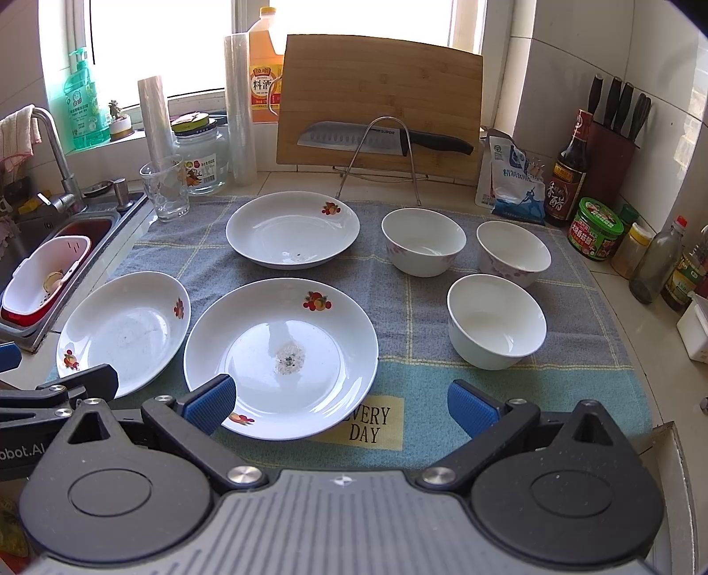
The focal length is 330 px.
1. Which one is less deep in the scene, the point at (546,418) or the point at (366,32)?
The point at (546,418) is nearer.
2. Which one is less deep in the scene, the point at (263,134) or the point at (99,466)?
The point at (99,466) is nearer.
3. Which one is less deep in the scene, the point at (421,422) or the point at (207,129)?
The point at (421,422) is nearer.
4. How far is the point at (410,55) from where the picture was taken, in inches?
Looks like 17.2 inches.
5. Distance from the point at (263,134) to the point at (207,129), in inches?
Around 4.7 inches, point to point.
